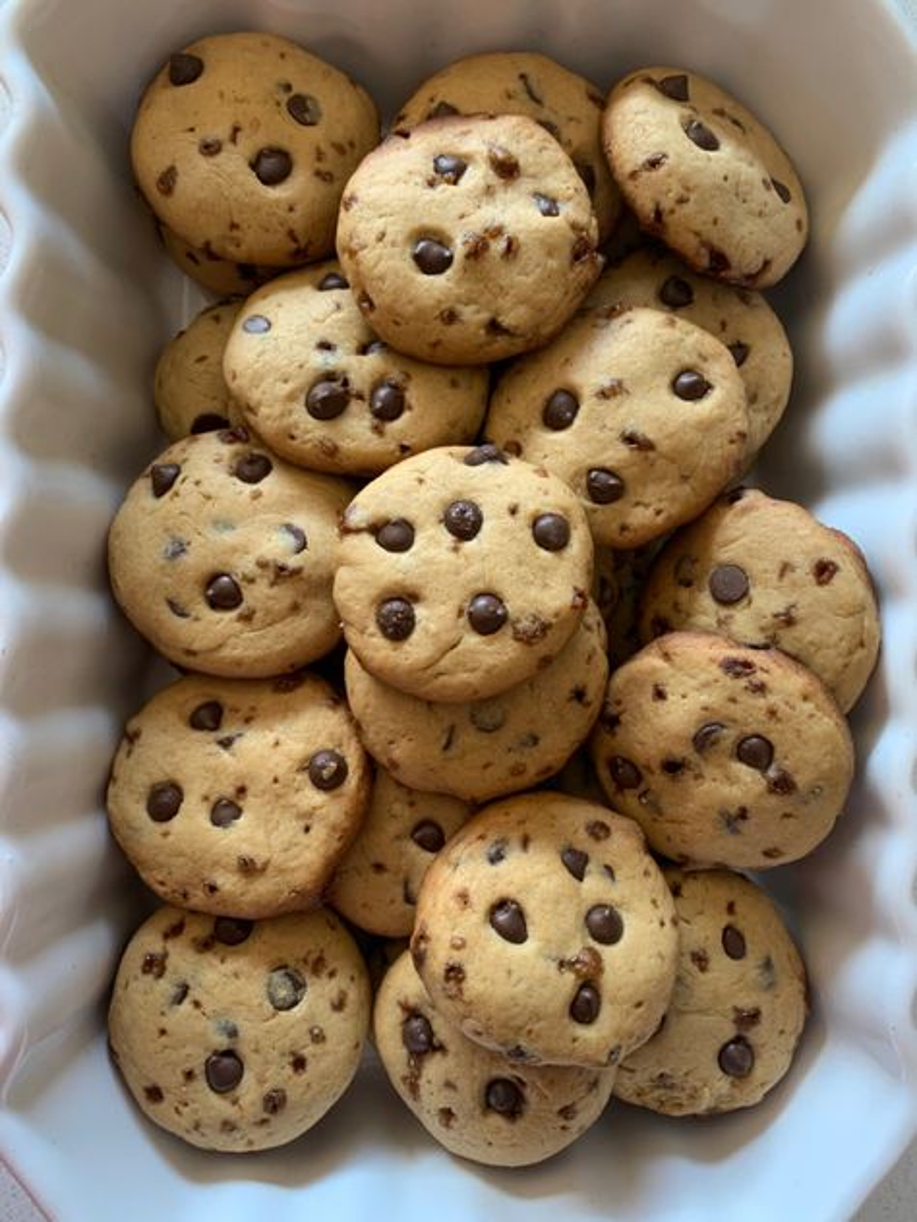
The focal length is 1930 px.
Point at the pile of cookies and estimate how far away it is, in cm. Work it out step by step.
Pixel: (473, 606)
Edges: (473, 1155), (480, 57)
Span in the image = sqrt((480 - 473)^2 + (1155 - 57)^2) = 1098 px
Real span ≈ 26.1 cm
Distance from the camera = focal length * real span / span in the image = 1930 * 26.1 / 1098 = 45.9 cm
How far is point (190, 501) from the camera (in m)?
0.46
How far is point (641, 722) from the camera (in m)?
0.46
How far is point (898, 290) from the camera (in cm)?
45.6
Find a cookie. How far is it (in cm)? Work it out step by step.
Pixel: (548, 932)
Edges: (482, 811), (618, 1060)
Span in the image = sqrt((618 - 482)^2 + (1060 - 811)^2) = 284 px
Real span ≈ 6.4 cm
Distance from the camera = focal length * real span / span in the image = 1930 * 6.4 / 284 = 43.5 cm
